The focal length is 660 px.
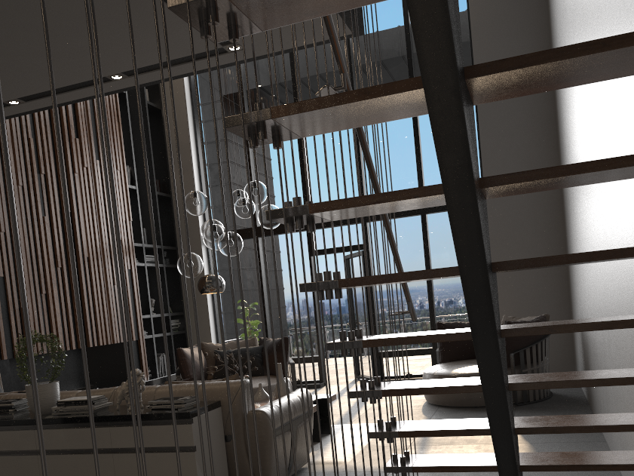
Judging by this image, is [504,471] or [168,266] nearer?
[504,471]

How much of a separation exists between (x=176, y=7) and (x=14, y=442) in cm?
352

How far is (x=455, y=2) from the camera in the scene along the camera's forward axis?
5.11ft

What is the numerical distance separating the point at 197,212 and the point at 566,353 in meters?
5.24

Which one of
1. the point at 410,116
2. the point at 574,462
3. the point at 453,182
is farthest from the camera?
the point at 574,462

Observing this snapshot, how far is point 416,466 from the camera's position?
118 inches

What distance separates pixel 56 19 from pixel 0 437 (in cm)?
264

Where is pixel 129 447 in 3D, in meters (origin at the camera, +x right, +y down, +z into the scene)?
(-1.14, 1.26, 3.85)

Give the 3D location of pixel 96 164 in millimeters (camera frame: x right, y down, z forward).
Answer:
(-2785, -909, 8534)

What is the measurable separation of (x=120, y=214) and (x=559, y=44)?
557cm

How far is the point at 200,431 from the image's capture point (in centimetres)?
139

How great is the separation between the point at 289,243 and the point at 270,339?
2.13 meters

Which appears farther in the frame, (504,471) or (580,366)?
(580,366)

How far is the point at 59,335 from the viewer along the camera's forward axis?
23.9 ft

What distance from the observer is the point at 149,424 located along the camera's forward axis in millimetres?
3837

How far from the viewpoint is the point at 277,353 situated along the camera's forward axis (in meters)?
8.08

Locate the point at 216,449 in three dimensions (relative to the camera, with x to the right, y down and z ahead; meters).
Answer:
(-0.63, 1.31, 3.97)

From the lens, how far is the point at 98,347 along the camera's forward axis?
8.42 metres

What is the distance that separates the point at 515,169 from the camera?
899 centimetres

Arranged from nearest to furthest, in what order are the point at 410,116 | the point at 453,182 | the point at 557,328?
the point at 453,182, the point at 410,116, the point at 557,328

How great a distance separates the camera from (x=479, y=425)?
9.13 ft

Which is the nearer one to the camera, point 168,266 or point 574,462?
point 574,462

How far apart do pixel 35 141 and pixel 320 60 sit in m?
4.41
